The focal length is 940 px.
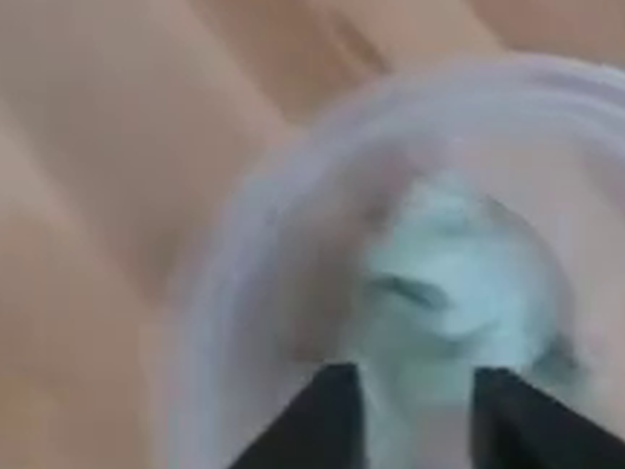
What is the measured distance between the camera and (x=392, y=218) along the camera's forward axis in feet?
0.62

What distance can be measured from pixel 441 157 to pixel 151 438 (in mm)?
81

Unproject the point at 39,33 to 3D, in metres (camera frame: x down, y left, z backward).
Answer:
(-0.038, 0.052, -0.181)

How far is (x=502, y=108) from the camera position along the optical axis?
0.630ft

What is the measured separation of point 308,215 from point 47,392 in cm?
6.2

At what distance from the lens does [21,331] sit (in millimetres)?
184

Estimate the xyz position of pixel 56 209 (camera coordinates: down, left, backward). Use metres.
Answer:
(-0.005, 0.050, -0.184)

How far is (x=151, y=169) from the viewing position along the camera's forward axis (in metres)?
0.18

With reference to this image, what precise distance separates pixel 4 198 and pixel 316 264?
0.06 metres

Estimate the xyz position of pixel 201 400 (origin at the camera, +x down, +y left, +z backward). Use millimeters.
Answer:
(33, 22, -189)

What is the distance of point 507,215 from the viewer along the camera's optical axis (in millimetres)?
193

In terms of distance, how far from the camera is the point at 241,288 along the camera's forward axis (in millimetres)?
188

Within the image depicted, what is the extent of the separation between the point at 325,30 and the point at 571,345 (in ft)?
0.27

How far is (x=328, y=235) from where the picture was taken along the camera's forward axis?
189 mm

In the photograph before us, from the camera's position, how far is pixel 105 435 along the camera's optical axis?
187 millimetres

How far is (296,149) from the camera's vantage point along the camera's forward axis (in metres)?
0.19

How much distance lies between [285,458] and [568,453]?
0.081 ft
